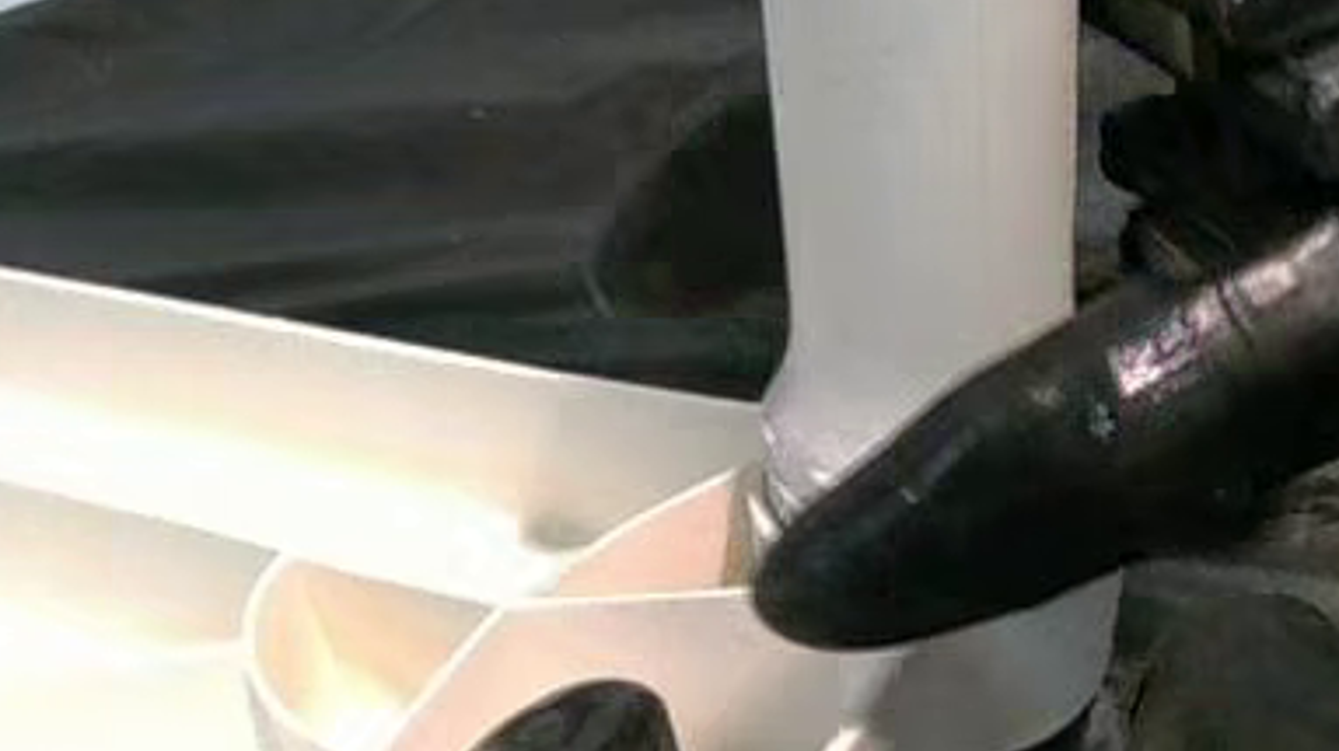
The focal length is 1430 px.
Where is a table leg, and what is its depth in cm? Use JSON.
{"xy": [903, 92], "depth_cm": 15.1}
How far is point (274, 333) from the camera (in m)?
0.235
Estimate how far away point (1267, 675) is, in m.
0.089
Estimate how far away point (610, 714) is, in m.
0.091
